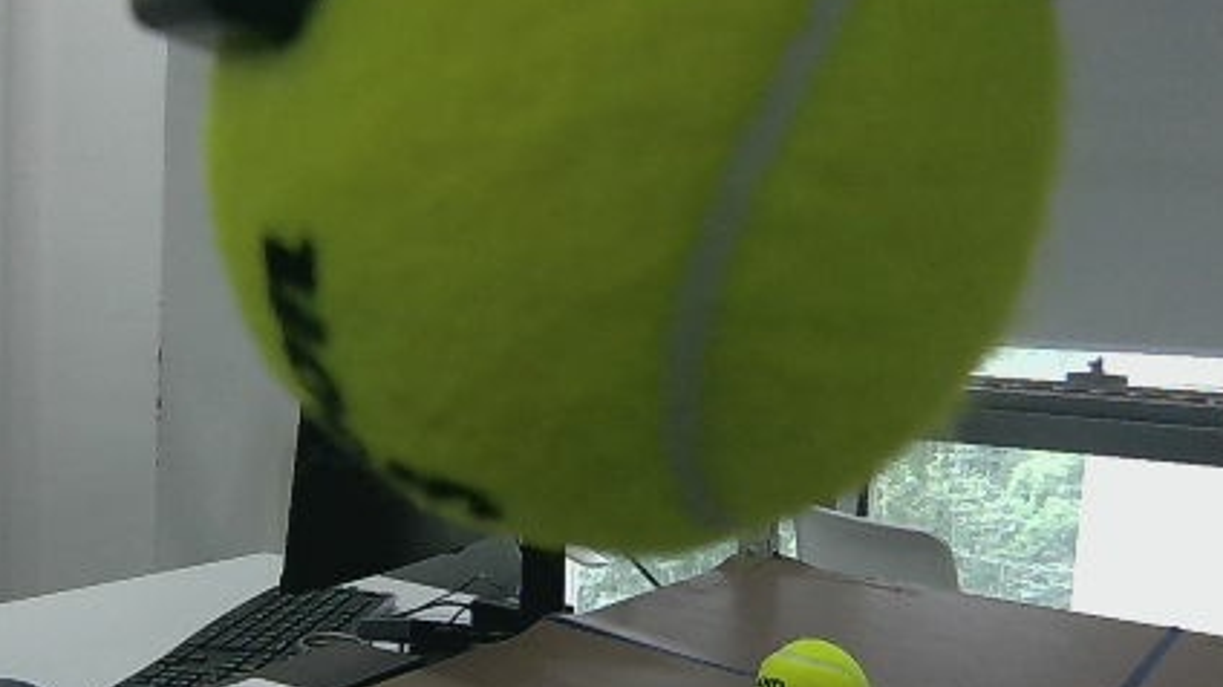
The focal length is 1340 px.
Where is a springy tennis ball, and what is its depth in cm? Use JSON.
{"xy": [630, 191], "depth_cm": 10.8}
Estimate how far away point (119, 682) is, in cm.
119.4
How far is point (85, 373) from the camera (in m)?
2.416
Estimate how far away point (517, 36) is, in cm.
10.6
